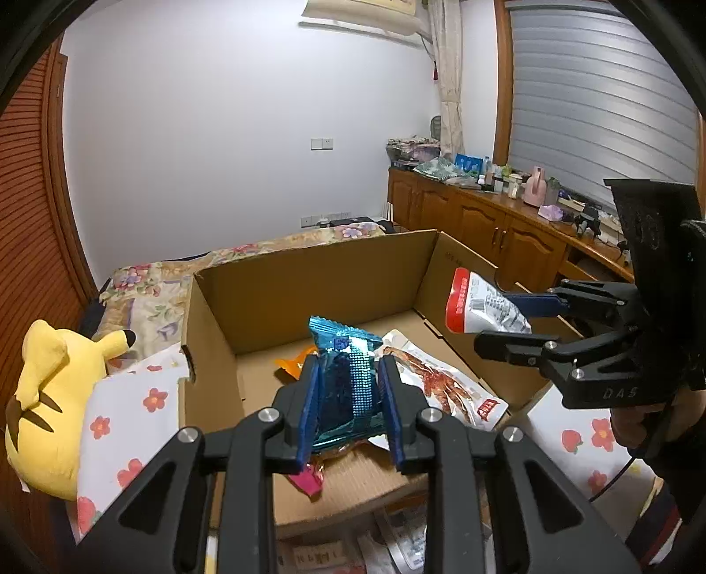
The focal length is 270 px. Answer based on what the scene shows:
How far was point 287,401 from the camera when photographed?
0.085 metres

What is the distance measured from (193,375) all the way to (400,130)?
2.306m

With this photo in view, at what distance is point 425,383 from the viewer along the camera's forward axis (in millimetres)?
269

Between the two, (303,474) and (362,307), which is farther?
(362,307)

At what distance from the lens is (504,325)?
15.1 centimetres

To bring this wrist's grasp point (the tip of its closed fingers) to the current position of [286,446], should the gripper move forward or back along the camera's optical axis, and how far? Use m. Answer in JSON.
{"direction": "back", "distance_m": 0.063}

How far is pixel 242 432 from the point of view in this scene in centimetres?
6.7

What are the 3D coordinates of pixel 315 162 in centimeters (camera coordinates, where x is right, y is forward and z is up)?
(-25.8, 181.8, 95.4)

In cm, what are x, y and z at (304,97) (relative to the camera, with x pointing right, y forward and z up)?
(-32.0, 150.6, 135.1)

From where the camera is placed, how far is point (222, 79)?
1.190 m

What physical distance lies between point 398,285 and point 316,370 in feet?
0.884

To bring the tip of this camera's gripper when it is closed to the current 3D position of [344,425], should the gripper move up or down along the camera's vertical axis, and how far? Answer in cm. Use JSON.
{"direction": "down", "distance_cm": 2.2}

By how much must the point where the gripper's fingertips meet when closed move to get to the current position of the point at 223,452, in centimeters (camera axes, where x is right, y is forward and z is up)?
(-3.7, -6.8, -1.2)

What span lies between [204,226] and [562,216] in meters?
2.274

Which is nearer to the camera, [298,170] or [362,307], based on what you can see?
[362,307]

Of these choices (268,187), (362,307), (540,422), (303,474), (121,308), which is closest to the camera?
(303,474)

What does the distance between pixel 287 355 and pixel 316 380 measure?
0.747ft

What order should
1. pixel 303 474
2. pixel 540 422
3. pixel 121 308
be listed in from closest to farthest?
pixel 303 474 < pixel 540 422 < pixel 121 308

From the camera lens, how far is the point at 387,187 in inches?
85.98

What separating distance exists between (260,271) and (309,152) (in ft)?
5.898

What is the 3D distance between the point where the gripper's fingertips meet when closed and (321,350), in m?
0.021

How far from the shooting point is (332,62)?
1410 mm

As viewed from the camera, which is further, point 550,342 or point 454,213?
point 454,213

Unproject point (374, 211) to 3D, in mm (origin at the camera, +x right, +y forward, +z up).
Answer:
(203, 2268, 700)

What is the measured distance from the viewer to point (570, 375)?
0.291 ft

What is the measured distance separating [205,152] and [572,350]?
1.956m

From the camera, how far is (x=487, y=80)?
4.234 ft
